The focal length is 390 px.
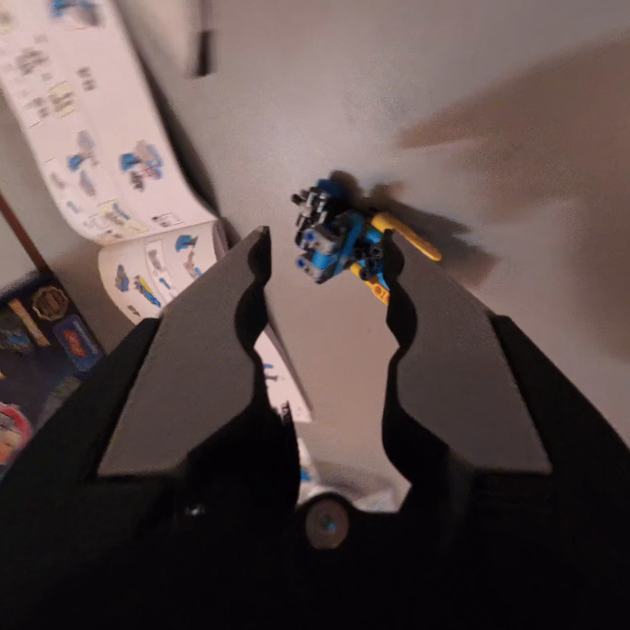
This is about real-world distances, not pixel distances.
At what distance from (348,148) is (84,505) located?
177 mm

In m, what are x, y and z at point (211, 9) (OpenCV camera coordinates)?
(-0.048, -0.145, 0.171)

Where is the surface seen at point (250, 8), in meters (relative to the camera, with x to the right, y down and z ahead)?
(-0.030, -0.143, 0.167)

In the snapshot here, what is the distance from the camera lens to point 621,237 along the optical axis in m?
0.162

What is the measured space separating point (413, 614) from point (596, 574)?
2.5 cm

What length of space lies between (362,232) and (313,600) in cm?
16.3

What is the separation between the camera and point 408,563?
51 millimetres

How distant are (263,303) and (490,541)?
0.277 feet

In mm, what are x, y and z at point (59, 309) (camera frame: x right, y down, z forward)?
(-240, -9, 384)

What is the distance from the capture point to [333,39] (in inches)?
6.35

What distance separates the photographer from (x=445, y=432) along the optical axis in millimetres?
69

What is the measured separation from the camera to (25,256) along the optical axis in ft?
1.261

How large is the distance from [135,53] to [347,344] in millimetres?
215

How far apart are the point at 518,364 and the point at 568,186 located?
0.123 metres

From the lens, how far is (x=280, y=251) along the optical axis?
249mm

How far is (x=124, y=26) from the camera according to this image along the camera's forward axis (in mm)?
199

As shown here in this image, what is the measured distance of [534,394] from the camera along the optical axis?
0.074m

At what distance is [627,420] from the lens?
21.5 centimetres
